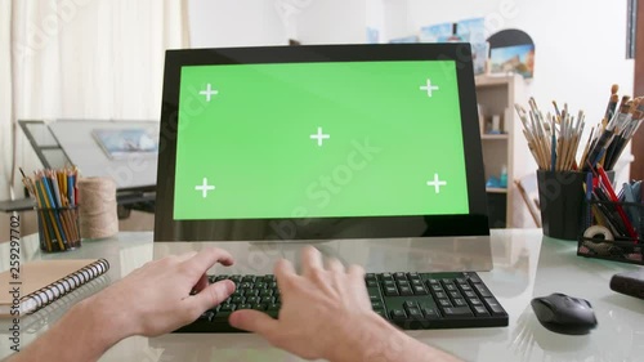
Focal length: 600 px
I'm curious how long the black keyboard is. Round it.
16 inches.
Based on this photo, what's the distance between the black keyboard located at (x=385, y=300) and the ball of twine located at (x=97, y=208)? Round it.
27 inches.
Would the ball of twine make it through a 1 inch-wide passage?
No.
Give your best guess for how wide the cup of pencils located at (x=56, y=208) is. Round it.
3 inches.
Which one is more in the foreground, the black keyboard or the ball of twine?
The black keyboard.
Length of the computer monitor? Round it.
20 inches.
